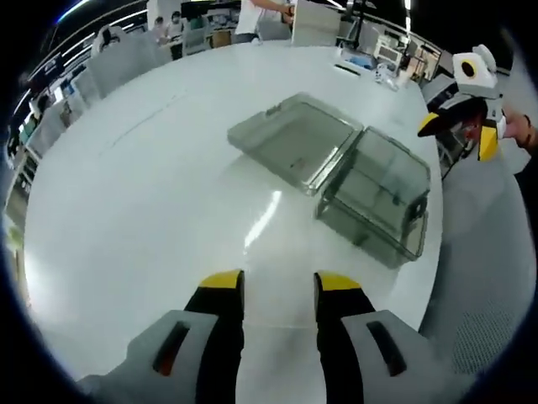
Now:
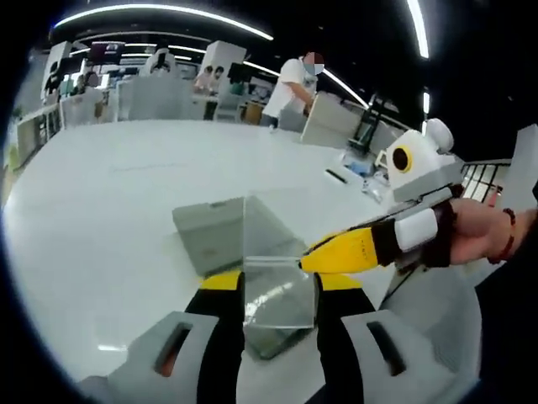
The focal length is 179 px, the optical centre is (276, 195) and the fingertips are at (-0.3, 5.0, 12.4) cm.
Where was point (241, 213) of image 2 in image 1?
[300, 111]
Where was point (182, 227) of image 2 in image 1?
[248, 145]
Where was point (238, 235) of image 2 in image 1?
[311, 134]
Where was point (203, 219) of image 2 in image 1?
[264, 130]
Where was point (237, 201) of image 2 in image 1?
[291, 100]
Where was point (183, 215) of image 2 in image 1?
[242, 133]
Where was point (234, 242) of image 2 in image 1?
[313, 143]
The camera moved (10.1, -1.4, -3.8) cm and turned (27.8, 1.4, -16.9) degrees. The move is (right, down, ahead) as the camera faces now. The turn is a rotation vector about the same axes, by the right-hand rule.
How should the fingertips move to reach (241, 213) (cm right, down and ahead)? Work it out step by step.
Same point in image 1: (300, 111)
Lens distortion: small
With the camera's turn undone = (300, 111) rotated by (-27.8, -1.4, 16.9) degrees = (303, 211)
Disparity in x = 303 - 241 = 62 px
Pixels from centre = 303 - 276 = 27 px
Depth = (focal length * move right - pixels from centre * move ahead) / disparity = (179 * 10.1 - 27 * (-3.8)) / 62 = (1807.9 - (-102.6)) / 62 = 1910.5 / 62 = 30.8 cm
Right of the camera = (x - centre x) * depth / focal length = (241 - 276) * 30.8 / 179 = -6.0 cm
Down from the camera = (y - centre y) * depth / focal length = (213 - 195) * 30.8 / 179 = 3.1 cm
Offset = (right, down, depth) - fingertips = (-6.0, 3.1, 30.8) - (-0.3, 5.0, 12.4) = (-5.7, -1.9, 18.4) cm
Is that point where the fingertips would close? no
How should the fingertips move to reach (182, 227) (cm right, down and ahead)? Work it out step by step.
Same point in image 1: (248, 145)
Lens distortion: too large to triangulate
Depth by eye: about 22.9 cm
Right of the camera: about -13.5 cm
Down from the camera: about 4.6 cm
Offset = (right, down, depth) - fingertips = (-13.5, 4.6, 22.9) - (-0.3, 5.0, 12.4) = (-13.2, -0.4, 10.5) cm
Is that point where the fingertips would close? no
